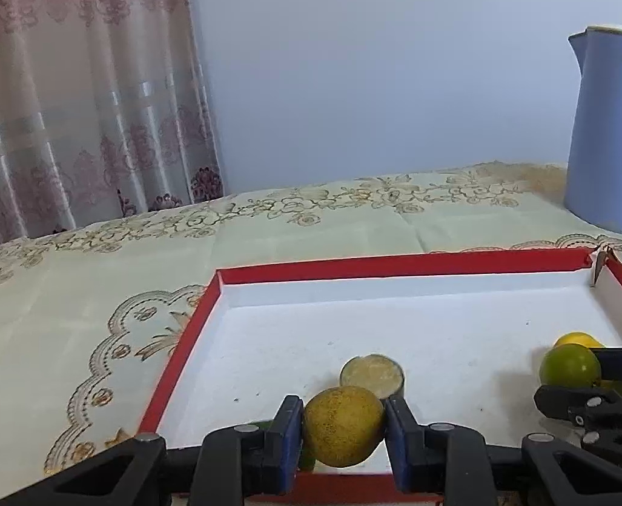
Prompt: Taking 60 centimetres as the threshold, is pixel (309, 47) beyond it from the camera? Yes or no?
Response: Yes

